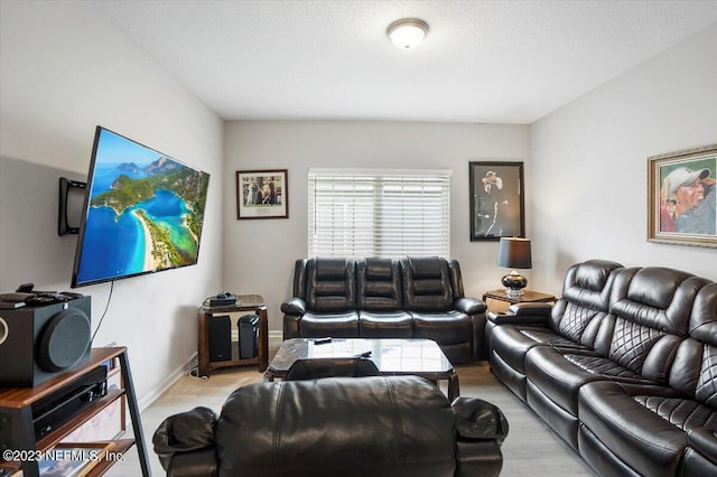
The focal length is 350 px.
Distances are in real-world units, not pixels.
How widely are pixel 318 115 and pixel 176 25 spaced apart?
6.46 feet

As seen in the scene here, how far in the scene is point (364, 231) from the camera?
4.40 metres

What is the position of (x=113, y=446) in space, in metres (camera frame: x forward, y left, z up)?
(1.61, 1.14, -0.97)

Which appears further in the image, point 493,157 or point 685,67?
point 493,157

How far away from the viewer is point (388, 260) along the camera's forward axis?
409cm

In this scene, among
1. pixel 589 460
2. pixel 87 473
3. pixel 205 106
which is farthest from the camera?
pixel 205 106

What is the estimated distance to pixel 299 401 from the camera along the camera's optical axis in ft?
2.53

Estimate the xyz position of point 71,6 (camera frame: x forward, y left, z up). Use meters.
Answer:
(1.94, 1.61, 1.30)

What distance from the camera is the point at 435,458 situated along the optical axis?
28.4 inches

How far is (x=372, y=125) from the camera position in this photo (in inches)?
172

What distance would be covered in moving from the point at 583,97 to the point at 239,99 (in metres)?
3.52

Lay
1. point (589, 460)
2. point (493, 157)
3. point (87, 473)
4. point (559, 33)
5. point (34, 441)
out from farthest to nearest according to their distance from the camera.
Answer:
point (493, 157)
point (559, 33)
point (589, 460)
point (87, 473)
point (34, 441)

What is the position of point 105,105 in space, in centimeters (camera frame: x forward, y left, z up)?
(222, 162, 85)

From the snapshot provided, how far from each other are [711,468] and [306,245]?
3.73m

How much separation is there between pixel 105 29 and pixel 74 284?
1.70 meters

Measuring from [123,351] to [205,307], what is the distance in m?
1.70

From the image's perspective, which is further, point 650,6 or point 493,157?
point 493,157

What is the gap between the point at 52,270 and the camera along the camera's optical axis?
1.84 meters

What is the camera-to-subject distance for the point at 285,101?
3.66 meters

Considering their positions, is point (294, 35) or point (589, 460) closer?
point (589, 460)

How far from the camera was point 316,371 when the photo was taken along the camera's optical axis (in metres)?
1.15

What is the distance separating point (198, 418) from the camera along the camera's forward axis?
0.74 meters

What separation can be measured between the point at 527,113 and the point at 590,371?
3.02 m
